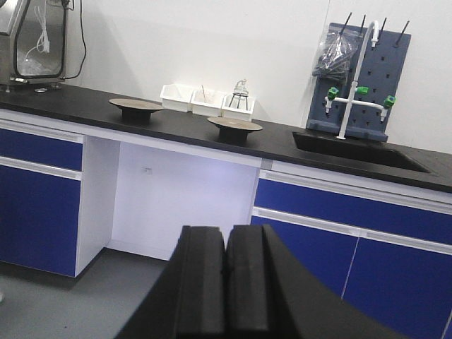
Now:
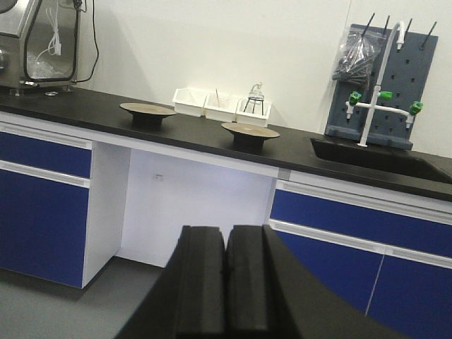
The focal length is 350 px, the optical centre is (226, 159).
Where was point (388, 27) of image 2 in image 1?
[364, 25]
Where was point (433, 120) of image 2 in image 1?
[407, 113]
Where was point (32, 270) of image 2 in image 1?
[25, 261]
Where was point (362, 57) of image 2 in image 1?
[340, 54]
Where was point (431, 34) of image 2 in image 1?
[405, 32]
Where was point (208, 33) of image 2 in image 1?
[194, 31]
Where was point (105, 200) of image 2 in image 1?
[96, 193]
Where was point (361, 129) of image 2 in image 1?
[339, 123]
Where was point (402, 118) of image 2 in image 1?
[378, 112]
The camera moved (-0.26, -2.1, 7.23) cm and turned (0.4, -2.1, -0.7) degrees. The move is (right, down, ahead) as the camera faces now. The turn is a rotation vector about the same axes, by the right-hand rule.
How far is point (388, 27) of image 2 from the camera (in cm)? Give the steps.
In image 1: (364, 25)
Lens distortion: small
Corrected for the turn = (364, 25) rotated by (-0.4, 2.1, 0.7) degrees = (380, 28)
Parallax in x = 380 - 388 = -8 px, too small to triangulate
Estimated depth ~ 167.2 cm
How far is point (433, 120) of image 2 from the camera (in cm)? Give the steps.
In image 1: (407, 113)
Lens distortion: small
Corrected for the turn = (407, 113) rotated by (-0.4, 2.1, 0.7) degrees = (424, 117)
Parallax in x = 424 - 433 = -9 px, too small to triangulate
Estimated depth ~ 176.2 cm
